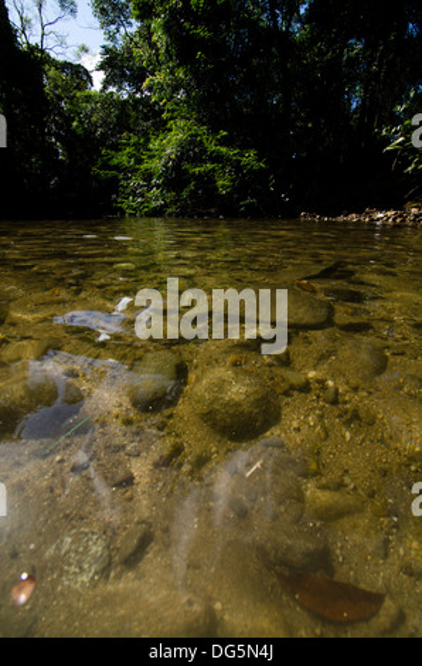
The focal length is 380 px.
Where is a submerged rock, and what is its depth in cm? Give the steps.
Position in the image: (237, 403)
Opposite edges: (194, 388), (279, 417)
Apparent size = sqrt((279 - 194)**2 + (417 - 388)**2) = 90 px
Physical size ~ 16.2 cm
Depth = focal length * physical size / apparent size = 380 * 16.2 / 90 = 68.4 cm
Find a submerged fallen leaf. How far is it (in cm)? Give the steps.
Position in the image: (332, 597)
Opposite edges: (281, 583), (378, 610)
Apparent size = sqrt((378 - 281)**2 + (610 - 583)**2) = 101 px
Physical size ~ 12.2 cm
Depth = focal length * physical size / apparent size = 380 * 12.2 / 101 = 45.9 cm
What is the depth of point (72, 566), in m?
0.471
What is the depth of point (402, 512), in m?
0.528
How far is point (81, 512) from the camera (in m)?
0.519
